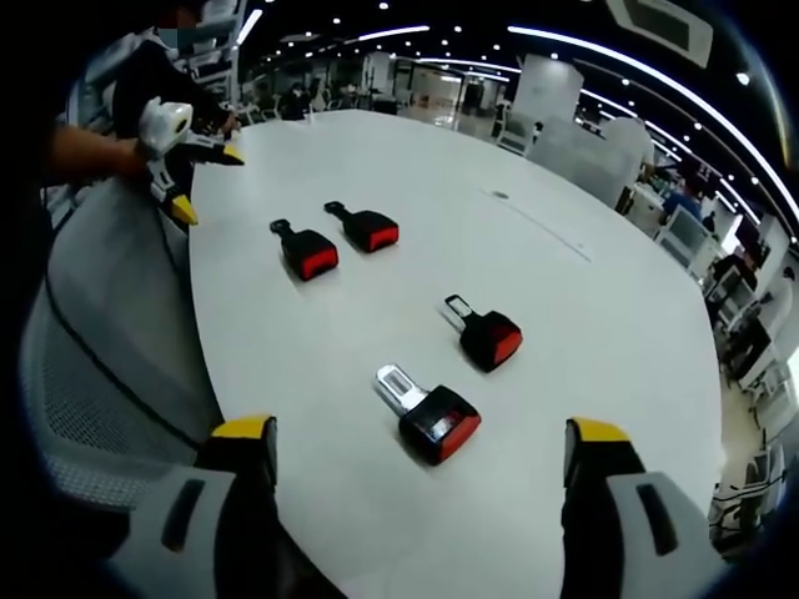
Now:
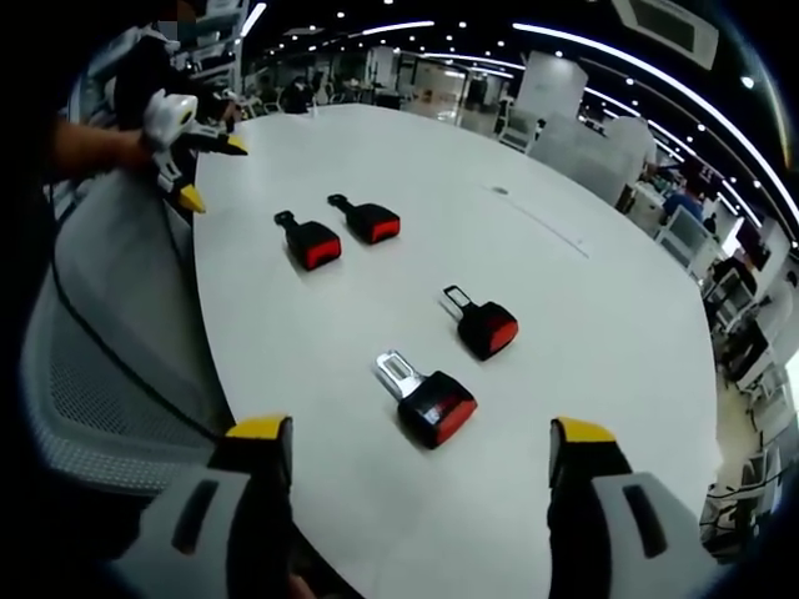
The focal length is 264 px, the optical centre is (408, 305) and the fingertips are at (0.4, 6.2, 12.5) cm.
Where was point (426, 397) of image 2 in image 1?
[428, 413]
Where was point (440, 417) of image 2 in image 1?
[442, 433]
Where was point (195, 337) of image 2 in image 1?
[191, 348]
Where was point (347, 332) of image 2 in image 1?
[345, 345]
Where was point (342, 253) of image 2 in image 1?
[339, 263]
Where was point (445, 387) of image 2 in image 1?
[447, 402]
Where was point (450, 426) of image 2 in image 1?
[453, 442]
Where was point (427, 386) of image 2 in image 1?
[429, 401]
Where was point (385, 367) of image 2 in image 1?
[385, 381]
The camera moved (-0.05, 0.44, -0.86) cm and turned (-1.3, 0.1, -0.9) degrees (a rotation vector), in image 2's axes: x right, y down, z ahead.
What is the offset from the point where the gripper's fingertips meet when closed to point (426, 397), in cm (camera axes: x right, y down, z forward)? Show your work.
Same point in image 1: (428, 413)
Lens distortion: small
Without the rotation = (428, 413) rotated by (1.3, -0.1, 0.9) degrees = (426, 406)
Shift in y = 406 - 397 = 9 px, too small to triangulate
Depth by eye ~ 18.5 cm
Right of the camera ~ 1.3 cm
Down from the camera ~ 6.7 cm
From the fingertips = (right, down, depth) - fingertips = (1.3, 6.7, 18.5) - (0.4, 6.2, 12.5) = (0.9, 0.5, 6.0) cm
Would closing now pinch that exact spot? no
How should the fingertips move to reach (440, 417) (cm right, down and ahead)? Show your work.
Same point in image 1: (442, 433)
Lens distortion: small
Without the rotation = (442, 433) rotated by (1.3, -0.1, 0.9) degrees = (439, 426)
Shift in y = 426 - 417 = 9 px, too small to triangulate
Depth by eye ~ 17.5 cm
Right of the camera ~ 2.2 cm
Down from the camera ~ 8.0 cm
From the fingertips = (right, down, depth) - fingertips = (2.2, 8.0, 17.5) - (0.4, 6.2, 12.5) = (1.8, 1.8, 5.0) cm
Would closing now pinch that exact spot? no
